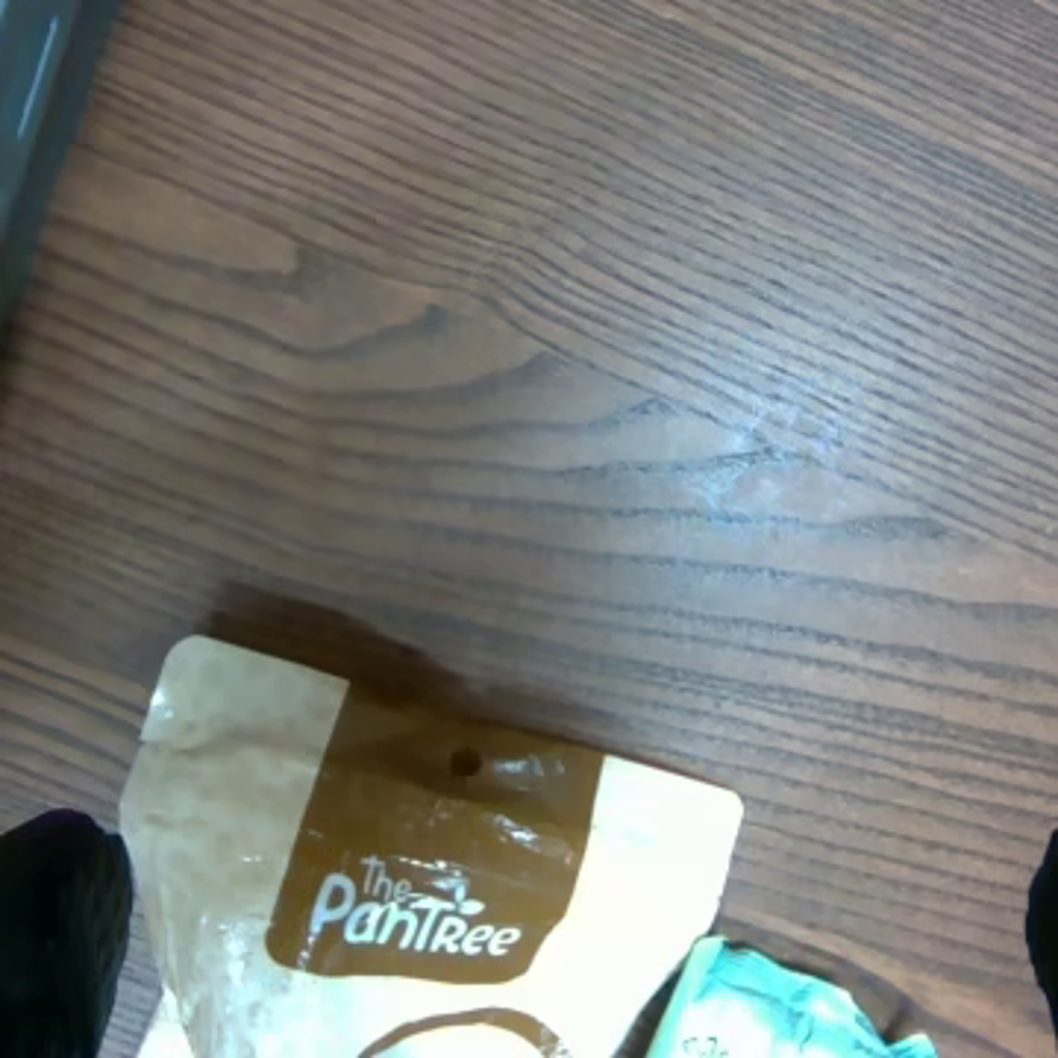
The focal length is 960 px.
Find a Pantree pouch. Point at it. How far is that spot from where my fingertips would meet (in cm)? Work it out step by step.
Where the fingertips would meet: at (559, 868), depth ~ 9.5 cm
Pantree pouch: at (430, 880), depth ~ 22.8 cm
Forward = object depth - fingertip depth = 22.8 - 9.5 = 13.3 cm
Right of the fingertips ~ -3.2 cm
Down from the fingertips ~ 5.0 cm
Total distance = sqrt(forward**2 + right**2 + down**2) = sqrt(13.3**2 + (-3.2)**2 + 5.0**2) = 14.6 cm
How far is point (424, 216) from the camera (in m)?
0.244
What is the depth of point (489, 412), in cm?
25.0
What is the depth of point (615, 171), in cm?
24.6
